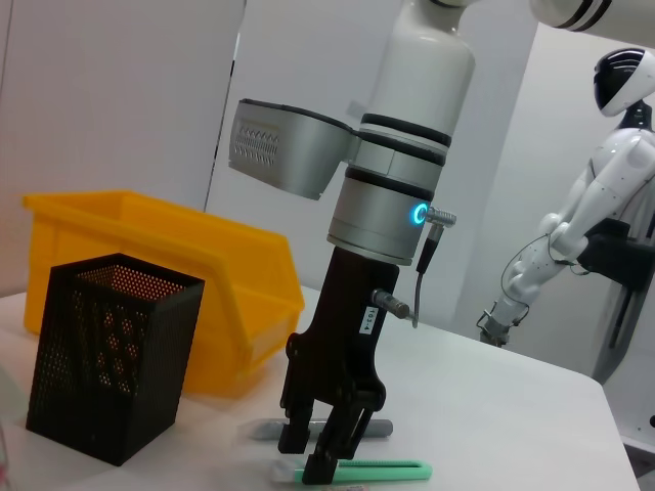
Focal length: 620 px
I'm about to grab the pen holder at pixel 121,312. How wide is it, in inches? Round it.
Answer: 4
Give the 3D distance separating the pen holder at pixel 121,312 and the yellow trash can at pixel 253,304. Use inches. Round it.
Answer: 9
